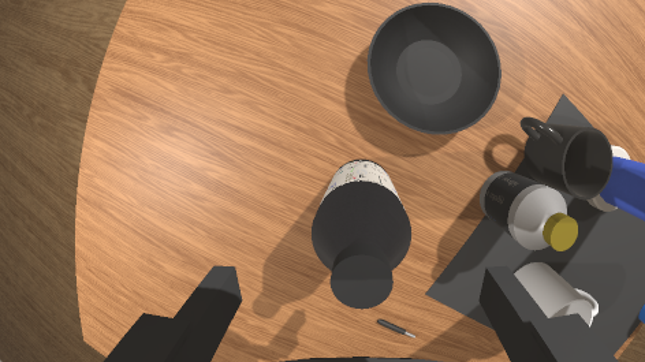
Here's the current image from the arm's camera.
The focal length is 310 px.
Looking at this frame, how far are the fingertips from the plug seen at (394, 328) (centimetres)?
About 28.9 centimetres.
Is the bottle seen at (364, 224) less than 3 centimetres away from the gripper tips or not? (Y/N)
N.
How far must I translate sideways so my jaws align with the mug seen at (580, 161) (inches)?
Right: 10.3 inches.
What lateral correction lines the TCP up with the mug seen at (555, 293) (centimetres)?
Right: 21.9 centimetres.
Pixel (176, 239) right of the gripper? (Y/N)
N.
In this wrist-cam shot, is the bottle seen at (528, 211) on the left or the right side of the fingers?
Right.
